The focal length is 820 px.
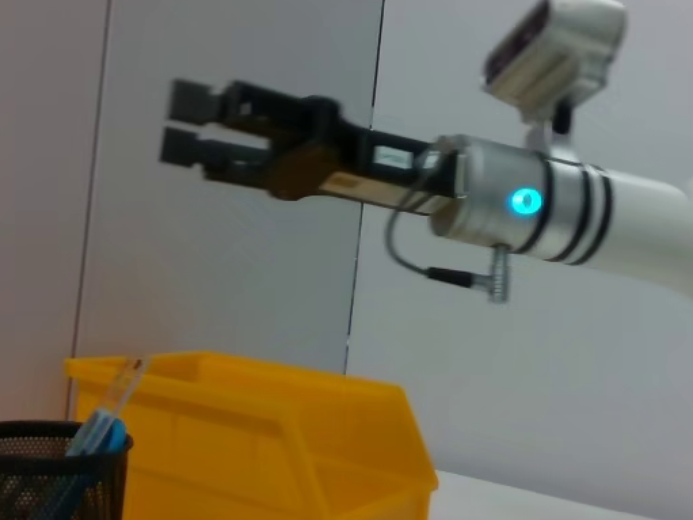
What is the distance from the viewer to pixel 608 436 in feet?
2.666

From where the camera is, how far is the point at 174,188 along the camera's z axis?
66.4cm

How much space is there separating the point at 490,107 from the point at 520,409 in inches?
12.60

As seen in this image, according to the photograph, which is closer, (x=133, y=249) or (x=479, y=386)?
(x=133, y=249)

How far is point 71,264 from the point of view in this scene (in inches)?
22.85

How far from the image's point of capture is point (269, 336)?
80.4 cm

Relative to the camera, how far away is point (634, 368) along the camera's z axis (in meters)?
0.807

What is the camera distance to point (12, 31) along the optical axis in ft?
1.720

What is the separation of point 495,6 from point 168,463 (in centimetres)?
61.0

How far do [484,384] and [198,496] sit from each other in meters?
0.437

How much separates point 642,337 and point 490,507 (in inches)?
8.84

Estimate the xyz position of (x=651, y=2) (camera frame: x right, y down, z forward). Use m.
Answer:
(0.300, -0.253, 0.819)

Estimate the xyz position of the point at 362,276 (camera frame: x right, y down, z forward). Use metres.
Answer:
(0.019, 0.019, 0.942)

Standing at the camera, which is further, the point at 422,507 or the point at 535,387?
the point at 535,387

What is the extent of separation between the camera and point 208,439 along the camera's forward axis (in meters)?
0.498

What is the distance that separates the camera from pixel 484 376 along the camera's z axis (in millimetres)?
871

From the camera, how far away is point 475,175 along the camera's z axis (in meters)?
0.457

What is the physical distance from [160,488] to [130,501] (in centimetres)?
2.9

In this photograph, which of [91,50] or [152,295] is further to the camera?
[152,295]

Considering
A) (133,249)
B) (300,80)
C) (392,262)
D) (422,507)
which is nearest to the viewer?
(422,507)

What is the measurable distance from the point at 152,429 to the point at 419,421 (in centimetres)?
43.6

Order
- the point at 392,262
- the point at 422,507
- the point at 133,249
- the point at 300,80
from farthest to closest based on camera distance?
the point at 392,262 > the point at 300,80 > the point at 133,249 > the point at 422,507

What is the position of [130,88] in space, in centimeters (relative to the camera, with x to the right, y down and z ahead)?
(-15.9, -12.6, 61.5)
